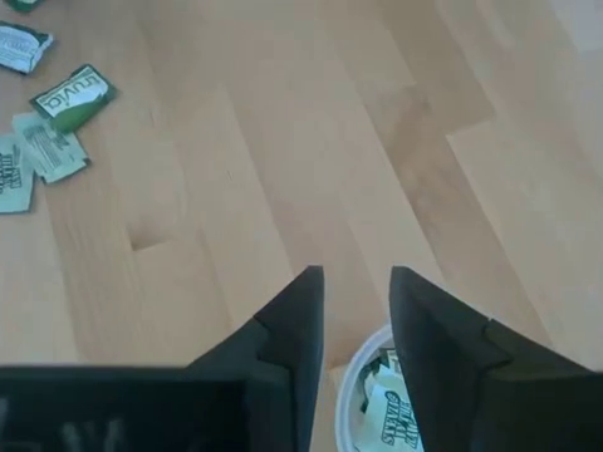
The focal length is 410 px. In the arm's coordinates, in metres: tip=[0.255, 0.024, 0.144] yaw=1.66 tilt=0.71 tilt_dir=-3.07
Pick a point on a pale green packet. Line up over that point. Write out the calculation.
Pale green packet: at (5, 199)
Where the gripper would land: (325, 339)
Offset right in the image ~ -0.212 m
Offset up in the image ~ 0.086 m
Image right, in the arm's axes = (cos(yaw), sin(yaw)) = (cos(1.66), sin(1.66)) = (-0.089, 0.996)
Image up, in the arm's axes = (-sin(yaw), cos(yaw)) = (-0.996, -0.089)
Move = offset right * image right + offset up * image up = -0.212 * (-0.089, 0.996) + 0.086 * (-0.996, -0.089) = (-0.067, -0.219) m
Target = tip + move = (0.255, 0.024) + (-0.067, -0.219) = (0.188, -0.195) m
Distance to move = sqrt((-0.067)**2 + (-0.219)**2) = 0.229 m
Lined up already (within 0.02 m)? 0.229 >= 0.02, so no
